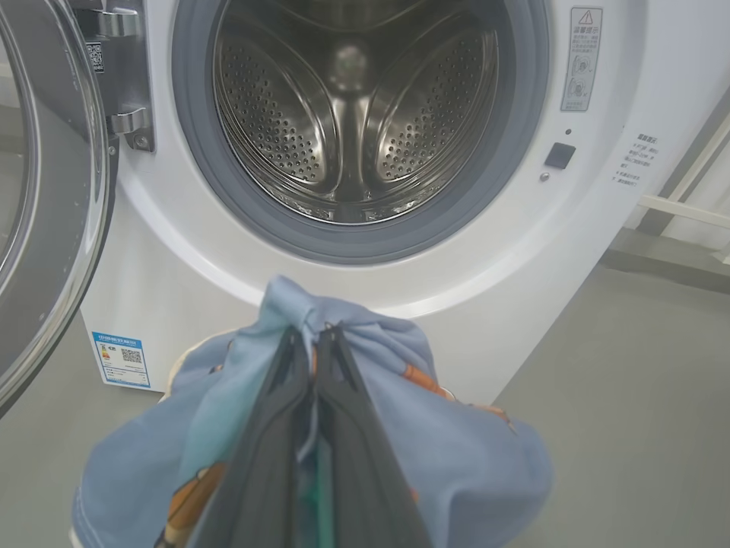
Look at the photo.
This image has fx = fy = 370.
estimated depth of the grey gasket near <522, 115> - 34.1 centimeters.
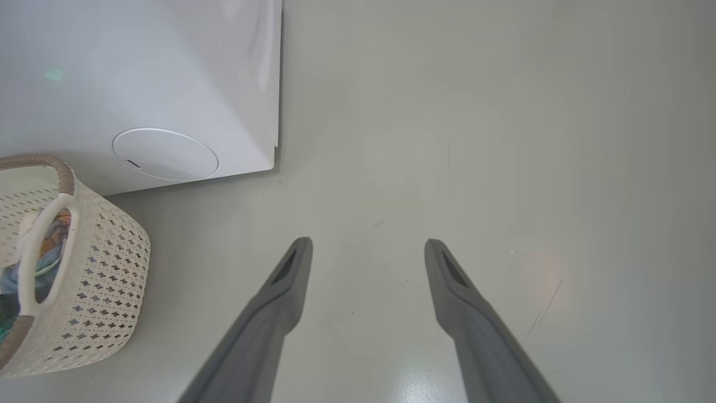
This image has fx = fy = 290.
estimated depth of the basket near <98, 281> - 27.6 centimeters.
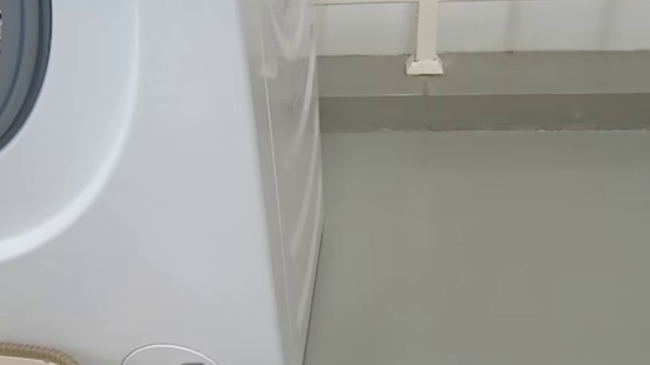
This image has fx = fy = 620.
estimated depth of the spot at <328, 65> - 126.6 centimeters.
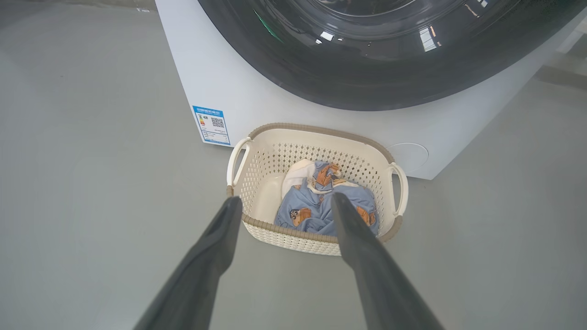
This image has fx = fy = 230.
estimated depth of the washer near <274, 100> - 42.1 centimeters.
